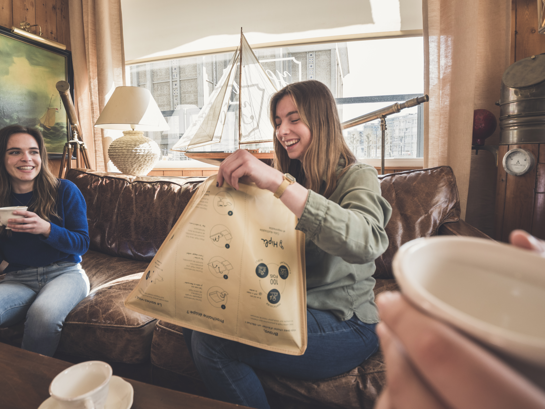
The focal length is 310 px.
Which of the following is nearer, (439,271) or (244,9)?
(439,271)

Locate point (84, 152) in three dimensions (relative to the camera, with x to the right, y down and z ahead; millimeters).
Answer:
(-1600, -442, 2674)

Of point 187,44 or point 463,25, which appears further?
point 187,44

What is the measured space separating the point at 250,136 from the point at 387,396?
233 cm

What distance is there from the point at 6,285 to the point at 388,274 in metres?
1.72

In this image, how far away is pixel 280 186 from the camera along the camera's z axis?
0.73 m

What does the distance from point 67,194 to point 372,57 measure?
227 centimetres

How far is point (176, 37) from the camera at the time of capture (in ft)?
9.25

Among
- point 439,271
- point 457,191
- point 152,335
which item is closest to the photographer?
point 439,271

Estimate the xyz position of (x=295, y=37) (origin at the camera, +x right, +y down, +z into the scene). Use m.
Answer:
(0.18, -1.32, 2.48)

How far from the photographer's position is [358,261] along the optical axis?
76 cm

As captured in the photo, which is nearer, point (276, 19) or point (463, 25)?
point (463, 25)

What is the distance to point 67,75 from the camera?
304cm

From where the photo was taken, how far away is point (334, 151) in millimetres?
1067

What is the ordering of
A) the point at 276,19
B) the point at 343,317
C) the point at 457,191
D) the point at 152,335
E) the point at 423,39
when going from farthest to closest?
the point at 276,19
the point at 423,39
the point at 457,191
the point at 152,335
the point at 343,317

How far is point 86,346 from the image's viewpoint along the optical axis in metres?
1.27

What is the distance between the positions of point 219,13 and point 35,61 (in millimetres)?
1672

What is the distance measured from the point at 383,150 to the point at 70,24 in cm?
312

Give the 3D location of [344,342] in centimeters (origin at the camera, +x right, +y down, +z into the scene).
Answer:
(20, 39, 90)

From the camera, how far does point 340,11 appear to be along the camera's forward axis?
234cm

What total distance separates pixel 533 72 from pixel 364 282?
1382mm

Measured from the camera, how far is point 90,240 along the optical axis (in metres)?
1.96

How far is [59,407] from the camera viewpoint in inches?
25.7
